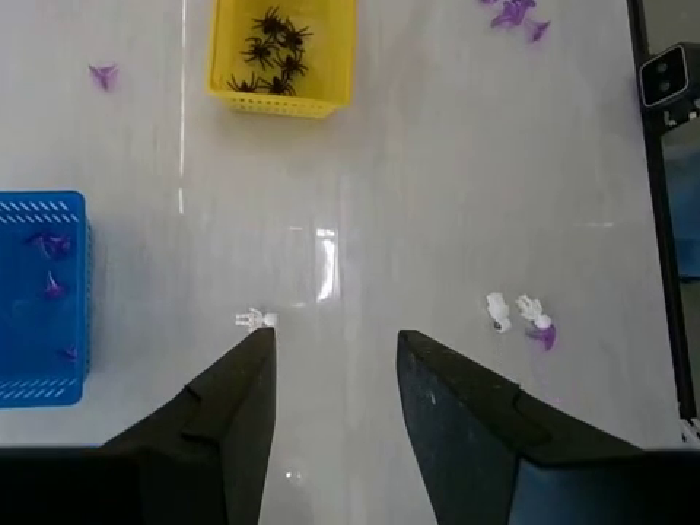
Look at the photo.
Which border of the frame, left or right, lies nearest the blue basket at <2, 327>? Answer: left
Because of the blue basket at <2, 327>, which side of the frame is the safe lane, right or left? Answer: right
